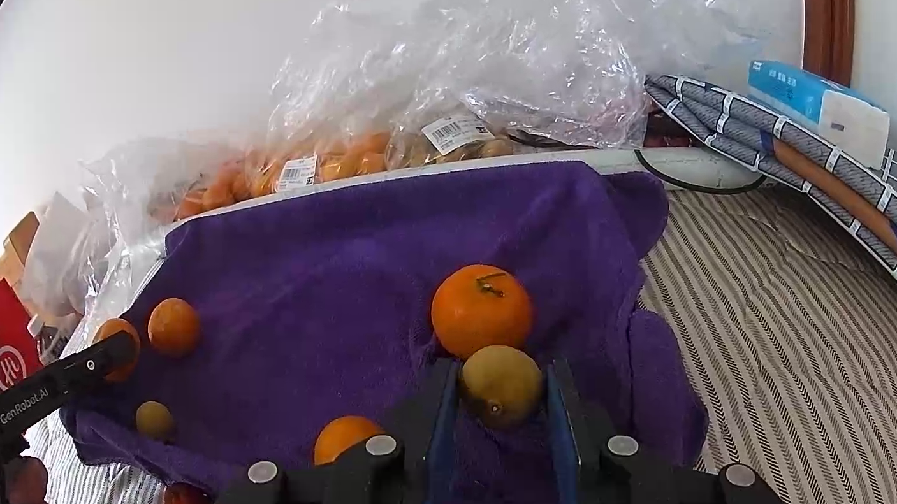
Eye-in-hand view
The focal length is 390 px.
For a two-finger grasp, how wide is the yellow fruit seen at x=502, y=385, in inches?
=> 0.8 inches
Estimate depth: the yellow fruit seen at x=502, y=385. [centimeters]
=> 10.8 centimeters
